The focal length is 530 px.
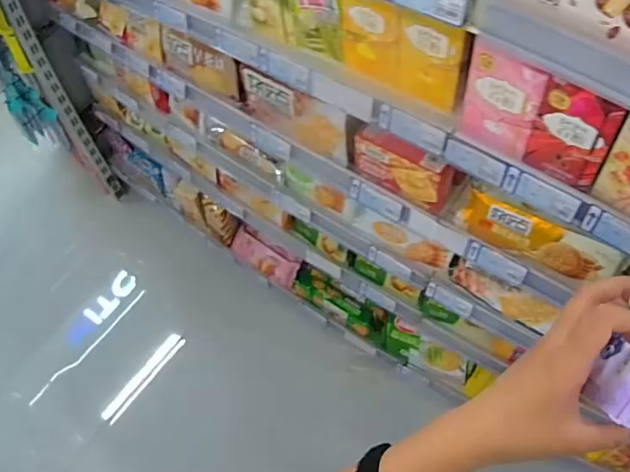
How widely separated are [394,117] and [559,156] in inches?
8.72

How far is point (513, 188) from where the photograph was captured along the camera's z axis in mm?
604

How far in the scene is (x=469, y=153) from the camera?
0.617 metres

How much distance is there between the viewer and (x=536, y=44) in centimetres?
45.0

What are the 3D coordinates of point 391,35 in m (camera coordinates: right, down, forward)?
(0.091, -0.245, 0.613)

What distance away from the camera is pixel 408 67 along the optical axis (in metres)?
0.627

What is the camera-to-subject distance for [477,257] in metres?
0.790

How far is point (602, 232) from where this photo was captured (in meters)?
0.559

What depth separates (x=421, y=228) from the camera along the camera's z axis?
829mm

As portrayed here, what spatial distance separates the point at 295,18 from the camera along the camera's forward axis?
2.352 ft

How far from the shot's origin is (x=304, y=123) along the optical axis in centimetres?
84.9

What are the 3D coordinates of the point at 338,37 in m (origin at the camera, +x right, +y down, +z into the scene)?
(0.027, -0.265, 0.681)

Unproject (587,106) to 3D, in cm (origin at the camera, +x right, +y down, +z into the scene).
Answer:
(26.3, -12.2, 45.6)
